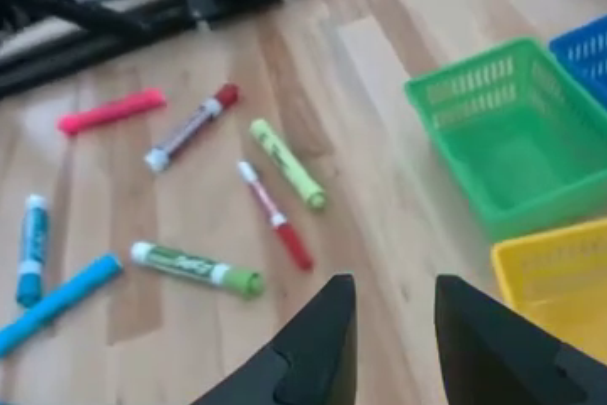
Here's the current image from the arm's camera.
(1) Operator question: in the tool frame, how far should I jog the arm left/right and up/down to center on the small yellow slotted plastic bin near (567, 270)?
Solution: Right by 132 mm and down by 109 mm
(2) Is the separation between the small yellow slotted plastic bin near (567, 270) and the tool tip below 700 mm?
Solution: Yes
